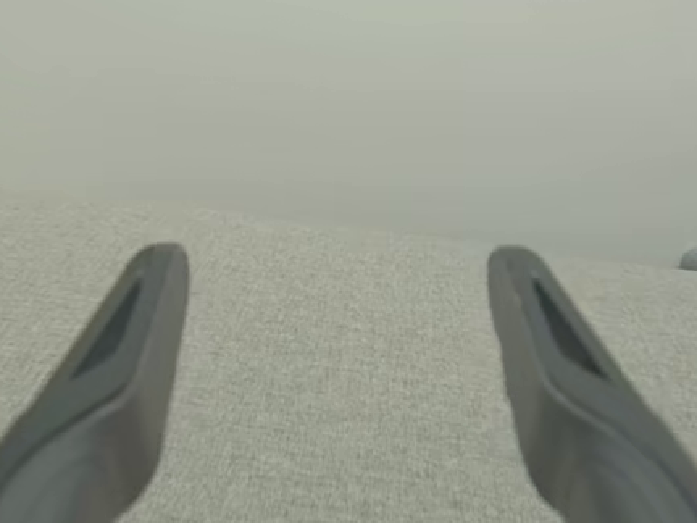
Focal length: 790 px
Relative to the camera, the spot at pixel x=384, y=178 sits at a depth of 0.710 meters.
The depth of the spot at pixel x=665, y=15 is 0.605 meters.
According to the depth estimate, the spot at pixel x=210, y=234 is 0.409 meters from the camera.
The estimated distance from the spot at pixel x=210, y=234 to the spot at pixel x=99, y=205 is 0.077 meters.
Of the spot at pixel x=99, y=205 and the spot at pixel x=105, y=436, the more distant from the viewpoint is the spot at pixel x=99, y=205.
